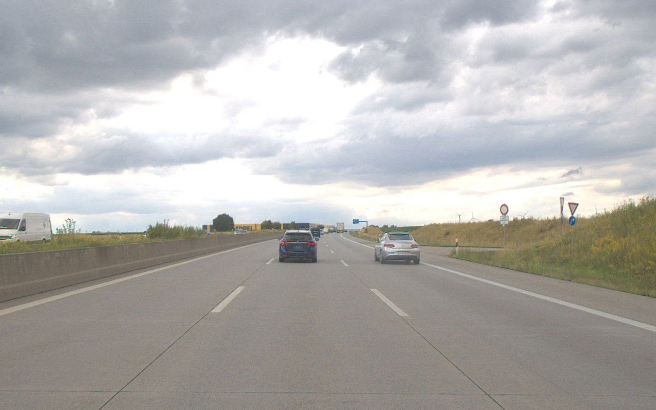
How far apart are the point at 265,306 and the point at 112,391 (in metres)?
7.76

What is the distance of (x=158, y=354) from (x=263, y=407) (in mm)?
2999

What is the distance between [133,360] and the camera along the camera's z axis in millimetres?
8373

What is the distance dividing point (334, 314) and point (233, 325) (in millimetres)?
2266

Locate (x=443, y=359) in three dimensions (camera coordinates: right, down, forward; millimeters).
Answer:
(1403, 1787, 8706)

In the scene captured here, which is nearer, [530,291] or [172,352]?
[172,352]

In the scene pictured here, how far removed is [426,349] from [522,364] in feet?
4.65

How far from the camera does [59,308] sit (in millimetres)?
13717

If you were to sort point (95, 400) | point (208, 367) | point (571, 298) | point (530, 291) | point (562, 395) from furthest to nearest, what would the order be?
point (530, 291) → point (571, 298) → point (208, 367) → point (562, 395) → point (95, 400)

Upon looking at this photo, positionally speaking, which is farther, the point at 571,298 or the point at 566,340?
the point at 571,298

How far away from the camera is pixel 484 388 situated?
7.09 meters

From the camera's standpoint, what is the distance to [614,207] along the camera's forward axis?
36.3 m

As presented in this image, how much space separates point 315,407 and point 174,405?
4.08 ft

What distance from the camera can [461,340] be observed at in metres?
10.3

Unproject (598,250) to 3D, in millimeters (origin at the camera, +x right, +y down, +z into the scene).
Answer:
(11538, 1881, 30783)

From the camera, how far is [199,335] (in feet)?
34.0

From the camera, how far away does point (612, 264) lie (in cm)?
2824

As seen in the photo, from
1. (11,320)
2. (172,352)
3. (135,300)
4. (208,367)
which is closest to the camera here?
(208,367)

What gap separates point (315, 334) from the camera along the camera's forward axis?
10.7m

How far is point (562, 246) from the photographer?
118 feet

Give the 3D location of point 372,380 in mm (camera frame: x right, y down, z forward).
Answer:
(456, 1726, 7393)

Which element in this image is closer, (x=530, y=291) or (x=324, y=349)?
(x=324, y=349)

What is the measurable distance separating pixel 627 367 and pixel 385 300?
8.00 metres
